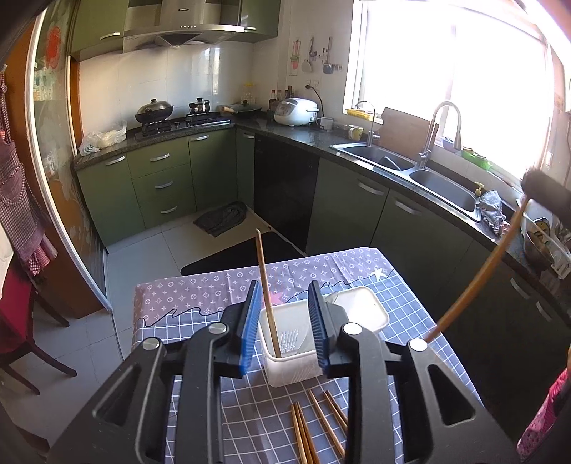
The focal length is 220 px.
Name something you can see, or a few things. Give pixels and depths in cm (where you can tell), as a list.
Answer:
- stove [178,121]: 151.9 cm
- small table [171,307]: 37.8 cm
- white lidded container [364,307]: 25.5 cm
- white utensil holder [291,358]: 18.3 cm
- sink [408,164]

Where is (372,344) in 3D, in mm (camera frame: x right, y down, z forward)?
(32, 40, 67)

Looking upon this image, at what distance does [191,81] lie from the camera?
1.526 metres

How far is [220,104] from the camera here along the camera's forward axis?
1.835 meters

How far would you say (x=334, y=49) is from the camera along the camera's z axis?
46.46 inches

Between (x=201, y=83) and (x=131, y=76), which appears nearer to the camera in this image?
(x=131, y=76)

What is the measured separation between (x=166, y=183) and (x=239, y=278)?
135.7 centimetres

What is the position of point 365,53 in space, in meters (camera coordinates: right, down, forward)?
(0.600, -1.323, 1.114)

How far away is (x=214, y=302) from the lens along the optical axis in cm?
40.0

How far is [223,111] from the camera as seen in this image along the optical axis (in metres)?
1.599

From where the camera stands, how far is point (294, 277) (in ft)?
1.536

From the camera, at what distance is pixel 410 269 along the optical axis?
0.842 meters

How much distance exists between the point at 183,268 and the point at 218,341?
1.474 m

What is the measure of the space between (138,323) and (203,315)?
5.52 inches

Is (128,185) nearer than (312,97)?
Yes

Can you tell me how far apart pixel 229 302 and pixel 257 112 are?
5.999 ft

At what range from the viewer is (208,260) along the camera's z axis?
145.6 cm
